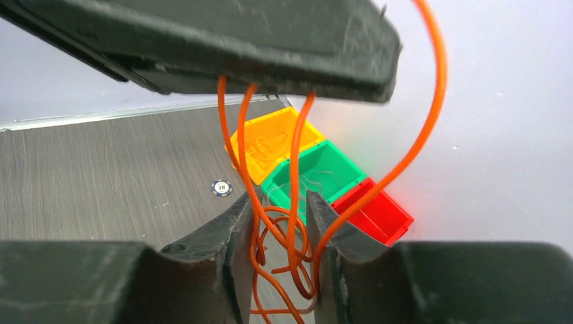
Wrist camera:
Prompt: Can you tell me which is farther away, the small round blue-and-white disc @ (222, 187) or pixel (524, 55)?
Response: The small round blue-and-white disc @ (222, 187).

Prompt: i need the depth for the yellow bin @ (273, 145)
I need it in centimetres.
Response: 68.0 centimetres.

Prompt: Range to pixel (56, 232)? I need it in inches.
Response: 17.5 inches.

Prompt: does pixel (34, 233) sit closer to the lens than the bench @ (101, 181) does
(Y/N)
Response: Y.

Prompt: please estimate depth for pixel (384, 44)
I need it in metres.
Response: 0.065 metres.

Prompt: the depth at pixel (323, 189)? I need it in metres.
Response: 0.634 metres.

